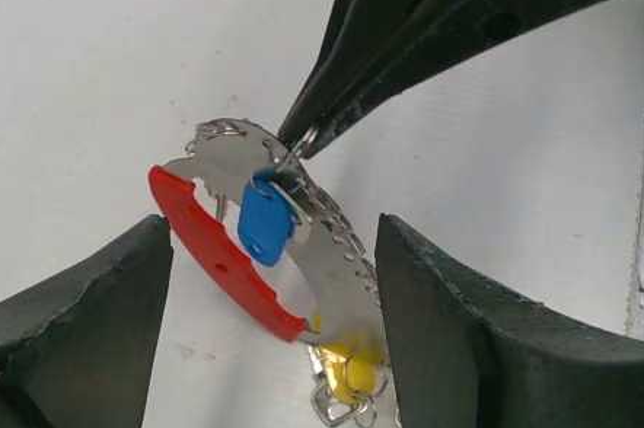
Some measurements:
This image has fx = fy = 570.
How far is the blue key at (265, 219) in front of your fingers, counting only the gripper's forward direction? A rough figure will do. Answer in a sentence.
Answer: Depth-wise, along the approach, the blue key at (265, 219) lies in front of the fingers by 4cm.
